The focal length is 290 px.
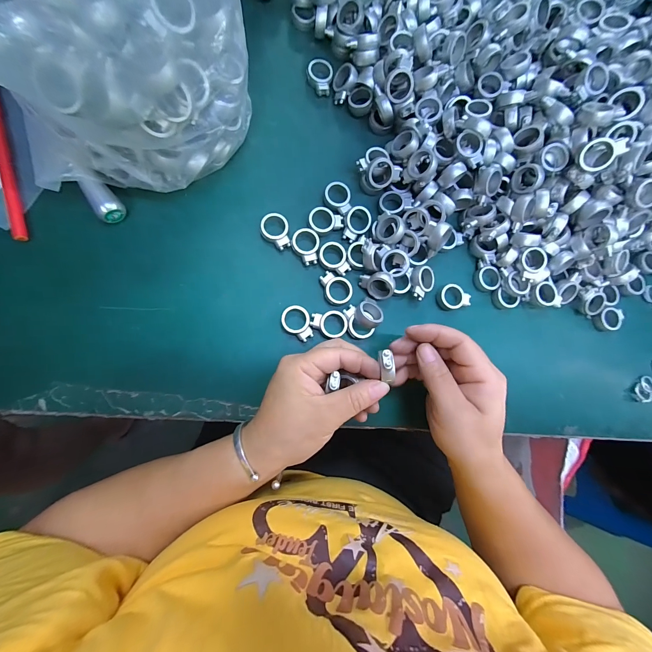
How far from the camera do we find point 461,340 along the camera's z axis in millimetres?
221

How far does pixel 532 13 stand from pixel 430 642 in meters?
0.502

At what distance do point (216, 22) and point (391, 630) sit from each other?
14.31 inches

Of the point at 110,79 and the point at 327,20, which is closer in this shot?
the point at 110,79

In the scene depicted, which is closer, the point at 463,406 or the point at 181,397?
the point at 463,406

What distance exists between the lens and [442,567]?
0.648ft

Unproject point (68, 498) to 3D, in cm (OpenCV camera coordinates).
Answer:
(-20.6, 13.8, 23.0)

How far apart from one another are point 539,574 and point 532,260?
280mm

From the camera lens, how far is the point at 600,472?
33.07 inches

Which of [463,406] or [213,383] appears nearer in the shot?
[463,406]

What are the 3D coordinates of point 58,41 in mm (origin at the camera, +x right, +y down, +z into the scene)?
(-147, -157, 159)

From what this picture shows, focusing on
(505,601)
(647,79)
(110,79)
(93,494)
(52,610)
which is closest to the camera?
(52,610)

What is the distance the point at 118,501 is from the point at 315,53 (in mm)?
454

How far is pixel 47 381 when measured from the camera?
0.789 feet

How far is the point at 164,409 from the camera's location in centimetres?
24.9

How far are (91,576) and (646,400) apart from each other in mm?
510

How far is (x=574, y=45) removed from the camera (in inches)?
10.78

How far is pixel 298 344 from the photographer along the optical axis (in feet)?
0.880

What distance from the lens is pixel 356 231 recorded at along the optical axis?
0.926 feet

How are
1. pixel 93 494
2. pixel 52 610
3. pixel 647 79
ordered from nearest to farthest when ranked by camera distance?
pixel 52 610
pixel 93 494
pixel 647 79

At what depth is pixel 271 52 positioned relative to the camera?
298 mm

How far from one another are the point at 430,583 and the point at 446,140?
0.368 m

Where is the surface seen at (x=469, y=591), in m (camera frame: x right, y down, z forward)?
(0.093, 0.172, 0.187)
